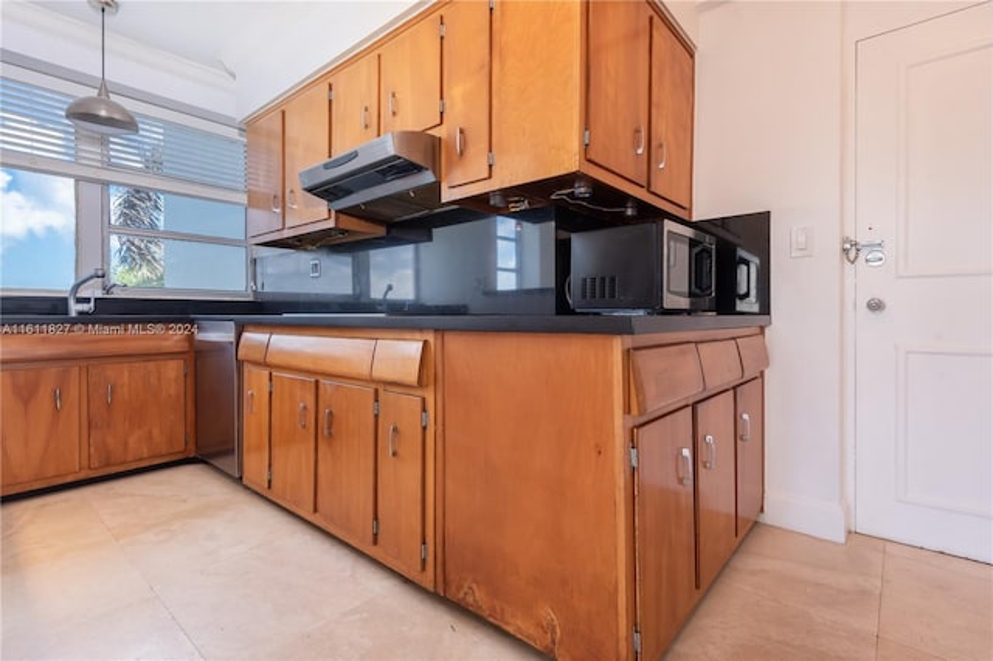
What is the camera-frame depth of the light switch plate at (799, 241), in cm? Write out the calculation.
Edges: (801, 225), (801, 257)
Physical size across the view ≈ 13.0 cm
Size in pixels = 257 - 225 = 32 px
Focal length ≈ 470 px
Distance from the camera = focal length · physical size / size in pixels = 470 · 13.0 / 32 = 190.9 cm
